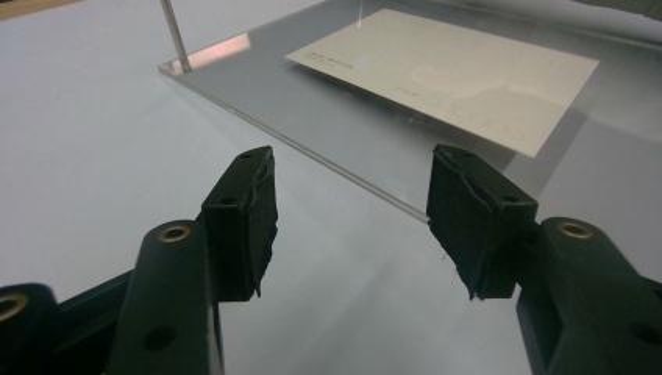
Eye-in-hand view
Can you estimate how far the spot at x=55, y=180 is from the thin metal pin seen at x=177, y=36 in cm? Return JSON.
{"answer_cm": 12.1}

Work out how far the thin metal pin seen at x=177, y=36 is from the camera's viewpoint. I need it in cm. Return JSON.
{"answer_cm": 23.2}

Depth to the cream card seen at x=453, y=74, please. I need it in cm. Return JSON.
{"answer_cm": 27.5}

